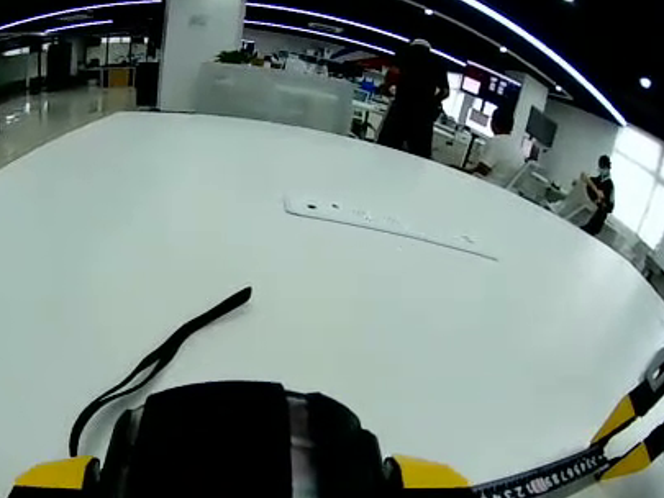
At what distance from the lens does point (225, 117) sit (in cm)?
95.0

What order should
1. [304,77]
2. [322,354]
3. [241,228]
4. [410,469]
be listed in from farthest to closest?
[304,77] → [241,228] → [322,354] → [410,469]

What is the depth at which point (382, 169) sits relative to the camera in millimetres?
746

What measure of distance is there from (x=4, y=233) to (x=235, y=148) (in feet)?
1.447

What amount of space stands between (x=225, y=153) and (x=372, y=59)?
5.895 m

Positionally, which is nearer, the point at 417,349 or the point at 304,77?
the point at 417,349

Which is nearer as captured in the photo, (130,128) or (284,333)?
(284,333)

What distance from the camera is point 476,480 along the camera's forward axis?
0.160 metres

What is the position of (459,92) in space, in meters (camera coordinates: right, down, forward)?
(2.122, -2.528, 4.907)

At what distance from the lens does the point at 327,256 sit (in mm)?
330

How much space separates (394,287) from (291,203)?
17.6 centimetres

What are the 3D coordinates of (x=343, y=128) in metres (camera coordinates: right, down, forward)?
(0.048, -0.370, 1.029)

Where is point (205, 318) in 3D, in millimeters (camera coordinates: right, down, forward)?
(-79, 43, 205)

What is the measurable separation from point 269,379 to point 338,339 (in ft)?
0.204

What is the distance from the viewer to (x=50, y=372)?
136mm

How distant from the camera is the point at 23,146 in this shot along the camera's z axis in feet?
7.768

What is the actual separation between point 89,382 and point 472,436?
0.772ft

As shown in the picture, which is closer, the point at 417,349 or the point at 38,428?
the point at 38,428

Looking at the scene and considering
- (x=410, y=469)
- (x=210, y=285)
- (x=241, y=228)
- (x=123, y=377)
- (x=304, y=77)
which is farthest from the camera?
(x=304, y=77)

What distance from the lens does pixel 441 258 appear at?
412 mm

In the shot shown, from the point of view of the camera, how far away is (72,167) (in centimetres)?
39.8

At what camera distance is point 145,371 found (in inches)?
6.35

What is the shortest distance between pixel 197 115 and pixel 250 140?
13.10 inches
